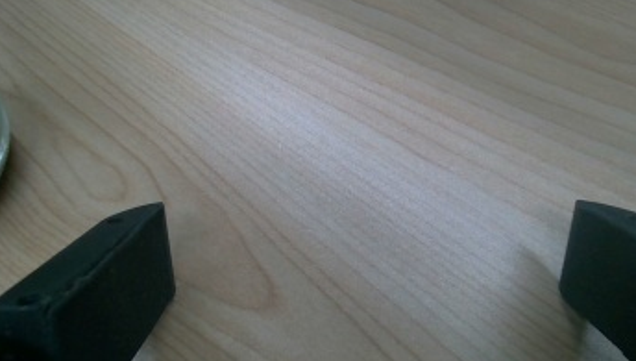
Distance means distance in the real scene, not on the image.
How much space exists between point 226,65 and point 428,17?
7.5 centimetres

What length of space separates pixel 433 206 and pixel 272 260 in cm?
4.7

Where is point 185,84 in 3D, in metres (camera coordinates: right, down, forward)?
(-0.044, -0.032, 0.134)

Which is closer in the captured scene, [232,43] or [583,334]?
[583,334]

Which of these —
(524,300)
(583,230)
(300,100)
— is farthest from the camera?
(300,100)

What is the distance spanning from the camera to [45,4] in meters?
0.154

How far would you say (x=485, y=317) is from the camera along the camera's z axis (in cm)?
9.8

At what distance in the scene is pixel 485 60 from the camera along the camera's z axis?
13.8cm

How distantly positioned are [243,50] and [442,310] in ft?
0.345

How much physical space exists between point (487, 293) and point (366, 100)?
67 millimetres

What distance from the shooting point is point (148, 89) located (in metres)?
0.134

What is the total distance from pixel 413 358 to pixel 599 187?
0.243 ft

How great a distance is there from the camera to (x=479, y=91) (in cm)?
13.1

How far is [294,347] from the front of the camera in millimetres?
95

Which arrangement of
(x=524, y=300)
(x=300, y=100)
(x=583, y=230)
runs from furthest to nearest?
(x=300, y=100)
(x=524, y=300)
(x=583, y=230)

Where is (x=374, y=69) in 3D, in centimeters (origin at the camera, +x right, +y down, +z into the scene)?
(1.9, -3.8, 13.6)

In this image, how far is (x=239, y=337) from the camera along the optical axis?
97 mm

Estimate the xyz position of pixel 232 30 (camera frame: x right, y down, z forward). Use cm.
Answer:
(-3.1, -5.4, 14.6)

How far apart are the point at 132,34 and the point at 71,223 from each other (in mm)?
73

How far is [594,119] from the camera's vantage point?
0.125 meters

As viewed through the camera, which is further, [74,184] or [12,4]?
[12,4]

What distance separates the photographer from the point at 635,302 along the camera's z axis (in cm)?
6.8

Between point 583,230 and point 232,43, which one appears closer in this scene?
point 583,230
